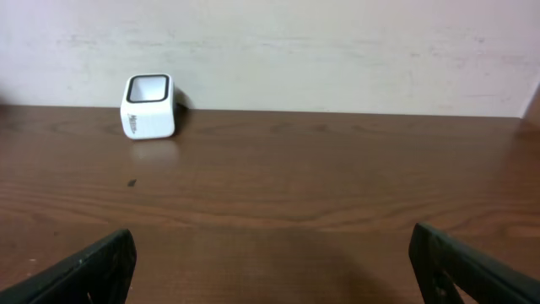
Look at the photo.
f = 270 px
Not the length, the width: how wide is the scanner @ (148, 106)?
I'd say 86 millimetres.
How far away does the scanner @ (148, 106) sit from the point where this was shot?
It's 456 millimetres away.
